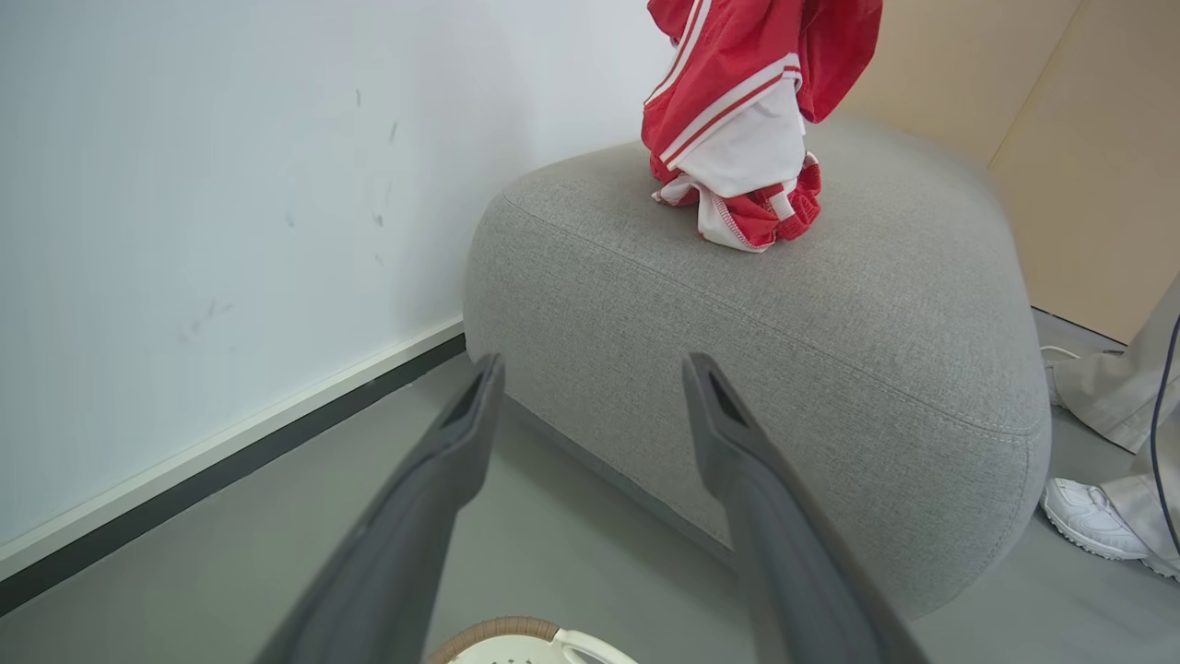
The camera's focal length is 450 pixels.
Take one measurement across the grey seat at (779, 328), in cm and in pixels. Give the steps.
True size ≈ 50.5 cm
Edge pixels: (483, 219), (1049, 428)
Size in pixels = √((1049 − 483)² + (428 − 219)²) = 603 px
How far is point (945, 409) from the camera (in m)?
0.30
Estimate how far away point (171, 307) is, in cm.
37.1
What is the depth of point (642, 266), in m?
0.38
